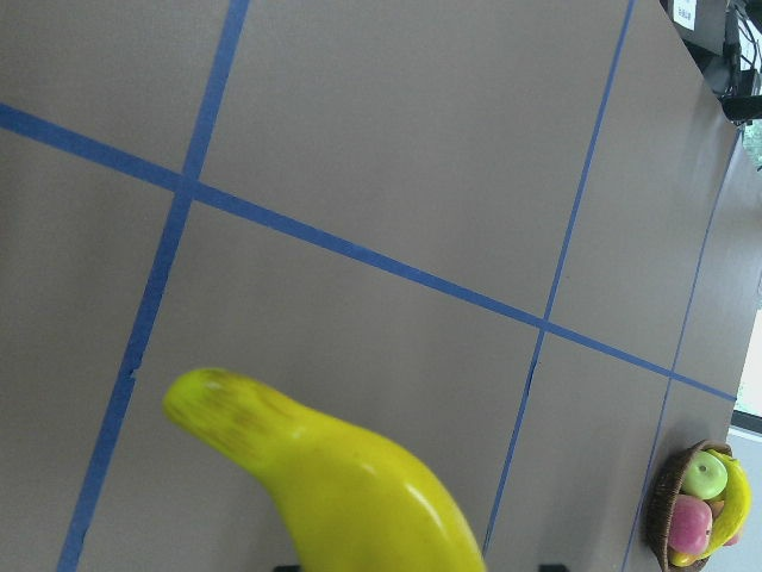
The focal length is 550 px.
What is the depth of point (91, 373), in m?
0.278
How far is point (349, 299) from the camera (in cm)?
38.5
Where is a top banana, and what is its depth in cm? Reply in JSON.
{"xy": [363, 507], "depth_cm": 11.2}
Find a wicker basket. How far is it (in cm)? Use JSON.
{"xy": [668, 485], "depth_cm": 83.3}
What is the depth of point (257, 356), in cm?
34.2
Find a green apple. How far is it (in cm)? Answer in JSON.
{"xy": [705, 482], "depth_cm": 84.6}
